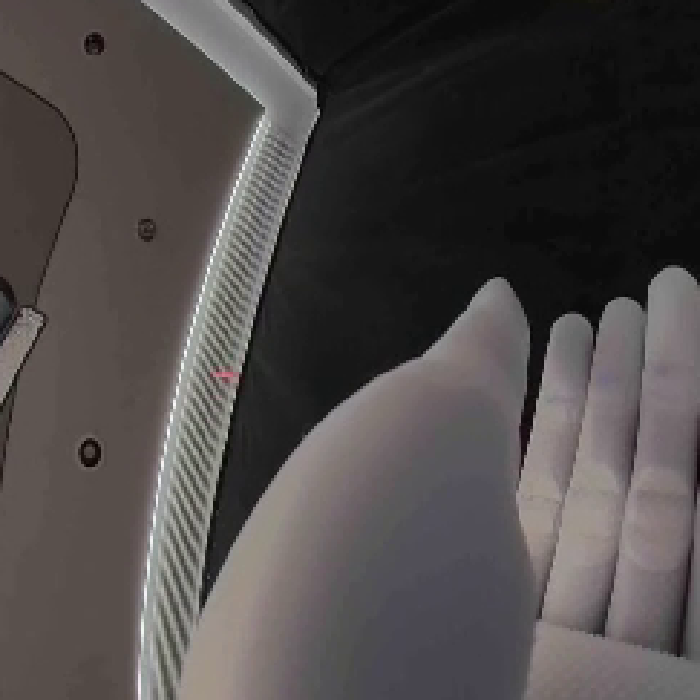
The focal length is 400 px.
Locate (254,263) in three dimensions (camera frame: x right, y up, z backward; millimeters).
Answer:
(-344, 250, -1421)

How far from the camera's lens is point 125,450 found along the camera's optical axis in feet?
3.83

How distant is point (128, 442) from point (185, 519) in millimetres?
279

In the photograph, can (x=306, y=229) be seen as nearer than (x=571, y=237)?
No

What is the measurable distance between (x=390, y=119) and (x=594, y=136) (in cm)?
68.7

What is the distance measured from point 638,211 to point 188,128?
1.34 m

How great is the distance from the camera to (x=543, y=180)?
0.73m

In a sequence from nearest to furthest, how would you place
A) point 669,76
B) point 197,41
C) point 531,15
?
point 669,76
point 531,15
point 197,41

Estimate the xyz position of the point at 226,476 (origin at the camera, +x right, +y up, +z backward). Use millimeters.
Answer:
(-437, -333, -1319)

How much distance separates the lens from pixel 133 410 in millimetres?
1187

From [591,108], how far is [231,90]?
1.19 m

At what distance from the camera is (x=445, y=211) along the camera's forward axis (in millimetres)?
917

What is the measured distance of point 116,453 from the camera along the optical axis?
1150 millimetres

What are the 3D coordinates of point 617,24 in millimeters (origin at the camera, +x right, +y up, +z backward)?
(577, 661, -686)

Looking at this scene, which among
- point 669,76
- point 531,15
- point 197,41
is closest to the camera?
point 669,76

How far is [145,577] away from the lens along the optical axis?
1.17 m

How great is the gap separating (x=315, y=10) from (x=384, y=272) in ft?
2.85

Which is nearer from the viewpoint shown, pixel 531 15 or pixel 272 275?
pixel 531 15

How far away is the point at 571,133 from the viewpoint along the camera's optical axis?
0.71 metres

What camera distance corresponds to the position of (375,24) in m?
1.25

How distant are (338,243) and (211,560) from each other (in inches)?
37.31

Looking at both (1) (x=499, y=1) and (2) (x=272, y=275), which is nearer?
(1) (x=499, y=1)

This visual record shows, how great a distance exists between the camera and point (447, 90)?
3.441 ft
